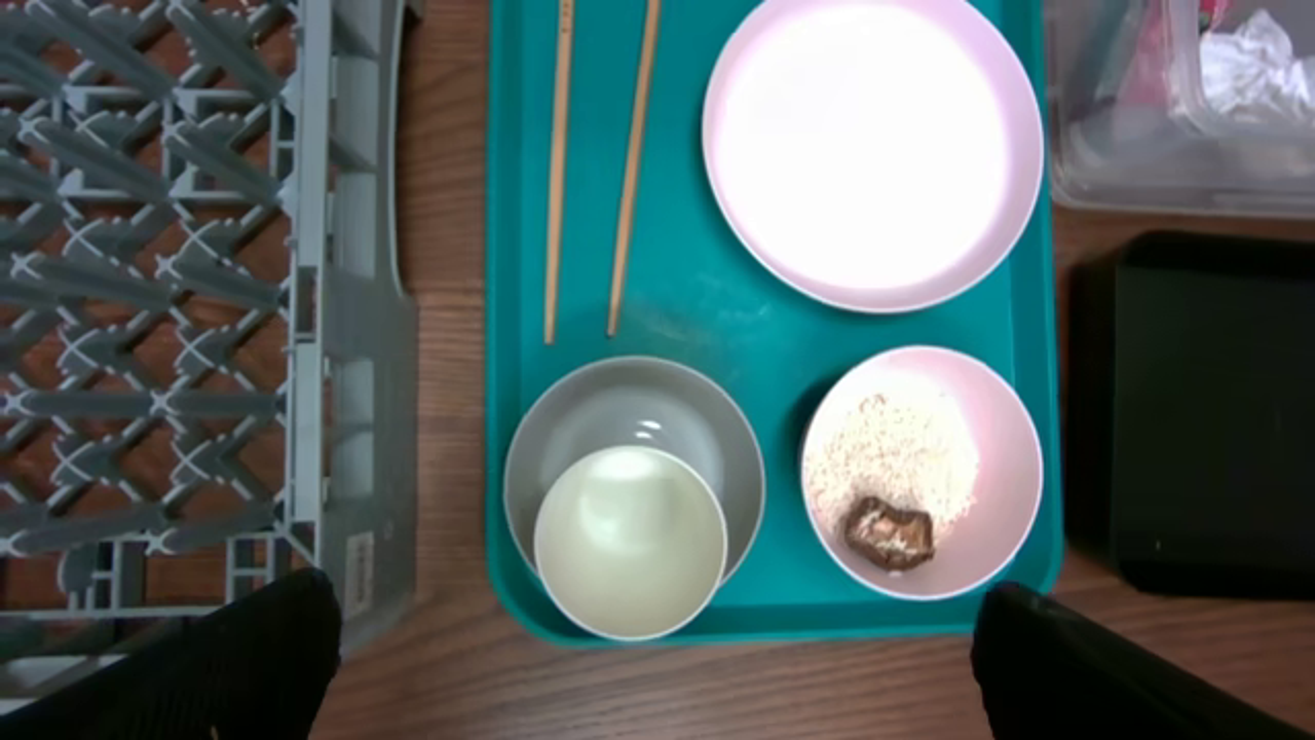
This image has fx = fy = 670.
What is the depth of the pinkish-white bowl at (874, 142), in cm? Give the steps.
Actual span: about 18.5 cm
Edges: (705, 156), (1042, 156)
Apparent span = 1042 - 705 = 337 px
Depth = focal length * actual span / apparent span = 670 * 18.5 / 337 = 36.8 cm
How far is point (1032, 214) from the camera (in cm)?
36.8
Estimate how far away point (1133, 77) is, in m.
0.31
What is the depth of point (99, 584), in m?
0.31
